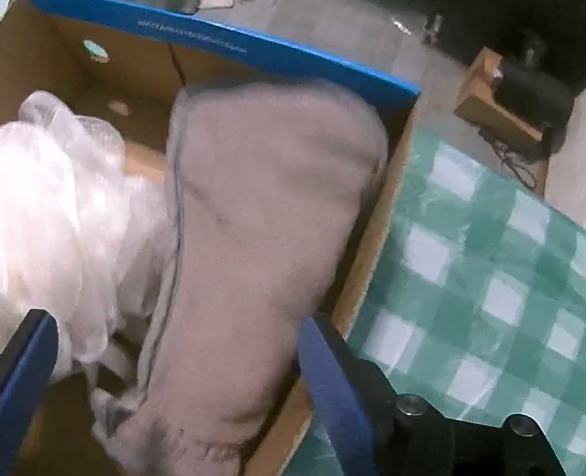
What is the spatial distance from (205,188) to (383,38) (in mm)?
1106

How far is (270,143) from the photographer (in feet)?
0.597

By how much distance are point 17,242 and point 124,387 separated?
0.127 meters

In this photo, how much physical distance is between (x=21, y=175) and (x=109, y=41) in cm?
11.3

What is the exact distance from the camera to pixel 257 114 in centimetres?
18.4

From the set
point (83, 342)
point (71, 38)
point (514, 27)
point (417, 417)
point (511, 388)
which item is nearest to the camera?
point (417, 417)

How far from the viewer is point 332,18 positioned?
110.7 cm

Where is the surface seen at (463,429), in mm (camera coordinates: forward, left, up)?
(85, -42, -43)

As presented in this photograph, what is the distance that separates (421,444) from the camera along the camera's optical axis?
0.074m

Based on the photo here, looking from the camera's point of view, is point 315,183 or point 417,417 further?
point 315,183

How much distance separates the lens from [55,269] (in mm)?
162

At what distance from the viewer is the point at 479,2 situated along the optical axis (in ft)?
2.830

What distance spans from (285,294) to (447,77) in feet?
3.684

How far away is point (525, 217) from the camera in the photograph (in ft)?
0.923

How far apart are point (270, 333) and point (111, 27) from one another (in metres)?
0.185

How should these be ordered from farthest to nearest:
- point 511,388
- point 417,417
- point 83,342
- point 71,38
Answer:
point 511,388, point 71,38, point 83,342, point 417,417

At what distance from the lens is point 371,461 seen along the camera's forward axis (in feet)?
0.244

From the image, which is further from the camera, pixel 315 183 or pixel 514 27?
pixel 514 27

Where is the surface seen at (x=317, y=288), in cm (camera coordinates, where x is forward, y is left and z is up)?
(18.5, -1.1, -2.2)

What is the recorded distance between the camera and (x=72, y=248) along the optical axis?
168 millimetres

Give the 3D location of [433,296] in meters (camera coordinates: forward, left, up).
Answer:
(0.270, -0.095, -0.038)

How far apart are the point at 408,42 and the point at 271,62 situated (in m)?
1.096
